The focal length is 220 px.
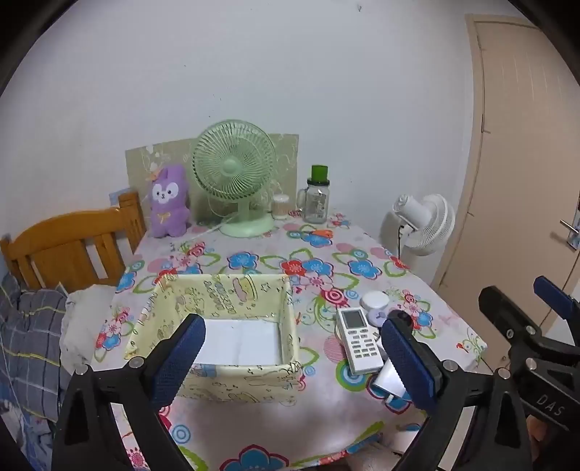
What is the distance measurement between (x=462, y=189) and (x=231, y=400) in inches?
58.17

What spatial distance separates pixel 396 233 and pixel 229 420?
1094mm

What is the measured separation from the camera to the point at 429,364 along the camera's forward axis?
65 mm

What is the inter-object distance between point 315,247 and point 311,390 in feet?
1.28

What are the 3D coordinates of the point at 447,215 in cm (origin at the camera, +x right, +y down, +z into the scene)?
(62.1, -15.2, 73.0)

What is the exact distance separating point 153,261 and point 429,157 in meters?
1.22

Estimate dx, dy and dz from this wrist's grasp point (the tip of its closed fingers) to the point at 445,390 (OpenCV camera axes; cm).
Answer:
(5.2, 1.2, -7.9)

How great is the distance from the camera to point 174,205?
0.59m

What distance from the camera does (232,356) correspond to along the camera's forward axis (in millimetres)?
293

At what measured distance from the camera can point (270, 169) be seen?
526 millimetres

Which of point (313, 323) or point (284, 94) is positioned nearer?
point (313, 323)

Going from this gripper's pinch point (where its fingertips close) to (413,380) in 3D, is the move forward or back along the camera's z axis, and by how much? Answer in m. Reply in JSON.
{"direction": "back", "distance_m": 0.061}

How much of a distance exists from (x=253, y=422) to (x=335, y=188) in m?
0.81

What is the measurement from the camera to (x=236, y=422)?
0.21 metres

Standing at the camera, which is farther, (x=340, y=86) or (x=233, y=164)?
(x=340, y=86)

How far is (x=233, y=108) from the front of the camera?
58.3 cm

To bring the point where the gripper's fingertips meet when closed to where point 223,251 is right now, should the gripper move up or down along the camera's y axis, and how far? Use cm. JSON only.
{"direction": "up", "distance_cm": 3.8}

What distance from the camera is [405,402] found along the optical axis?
230 millimetres

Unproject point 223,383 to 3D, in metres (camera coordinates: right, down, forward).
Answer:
(-0.073, 0.138, 0.199)

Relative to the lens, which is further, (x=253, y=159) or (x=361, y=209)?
(x=361, y=209)

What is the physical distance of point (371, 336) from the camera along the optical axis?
309 millimetres

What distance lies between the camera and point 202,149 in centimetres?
46.8

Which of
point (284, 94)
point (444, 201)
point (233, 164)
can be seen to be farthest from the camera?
point (444, 201)

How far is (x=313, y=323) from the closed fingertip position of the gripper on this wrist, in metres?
0.26

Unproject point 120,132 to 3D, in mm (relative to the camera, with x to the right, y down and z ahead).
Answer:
(-560, -397, 484)

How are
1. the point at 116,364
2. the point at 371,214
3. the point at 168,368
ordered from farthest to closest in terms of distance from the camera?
the point at 371,214 → the point at 116,364 → the point at 168,368

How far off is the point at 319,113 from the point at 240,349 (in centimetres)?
75.1
